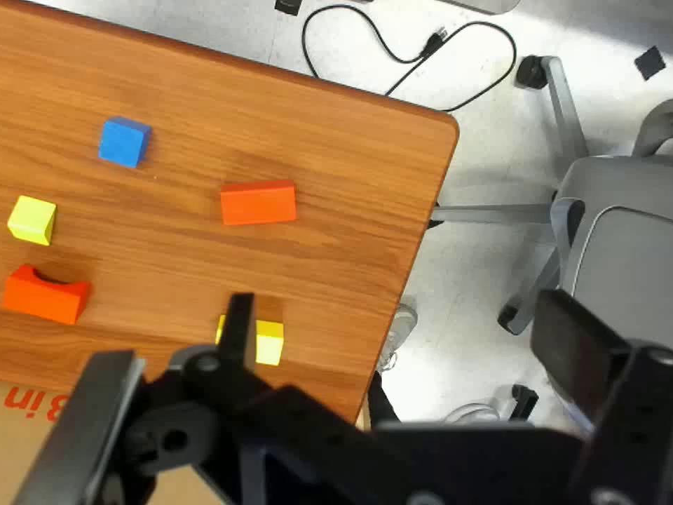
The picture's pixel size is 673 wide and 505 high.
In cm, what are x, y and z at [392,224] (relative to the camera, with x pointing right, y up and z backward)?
(4.9, 2.5, -45.7)

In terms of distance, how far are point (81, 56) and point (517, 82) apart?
3.111ft

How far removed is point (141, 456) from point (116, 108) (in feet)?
1.188

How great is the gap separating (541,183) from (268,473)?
4.028 ft

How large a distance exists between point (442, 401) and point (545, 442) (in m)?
1.436

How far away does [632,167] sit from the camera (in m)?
0.732

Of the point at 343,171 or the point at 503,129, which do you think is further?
the point at 503,129

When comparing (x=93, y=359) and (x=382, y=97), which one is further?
(x=382, y=97)

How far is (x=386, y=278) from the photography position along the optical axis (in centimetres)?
47.6

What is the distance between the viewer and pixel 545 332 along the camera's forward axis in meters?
0.158

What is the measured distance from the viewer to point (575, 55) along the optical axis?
1101 millimetres

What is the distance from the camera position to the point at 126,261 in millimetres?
450

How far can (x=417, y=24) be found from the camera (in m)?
1.046

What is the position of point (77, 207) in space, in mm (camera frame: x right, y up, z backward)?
(-221, 39, -429)

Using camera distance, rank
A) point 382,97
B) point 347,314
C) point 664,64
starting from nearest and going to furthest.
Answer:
point 382,97
point 347,314
point 664,64

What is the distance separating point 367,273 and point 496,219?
686 millimetres

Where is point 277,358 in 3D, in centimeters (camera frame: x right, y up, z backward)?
(-5.2, -9.4, -45.5)

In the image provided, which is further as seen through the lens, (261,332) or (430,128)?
(261,332)

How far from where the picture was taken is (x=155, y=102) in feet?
1.329

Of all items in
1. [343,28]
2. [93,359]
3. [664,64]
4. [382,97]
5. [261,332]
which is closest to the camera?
[93,359]

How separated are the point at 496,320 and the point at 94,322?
3.620ft

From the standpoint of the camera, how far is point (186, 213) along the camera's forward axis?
0.439m

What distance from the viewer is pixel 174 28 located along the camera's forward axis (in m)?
1.014
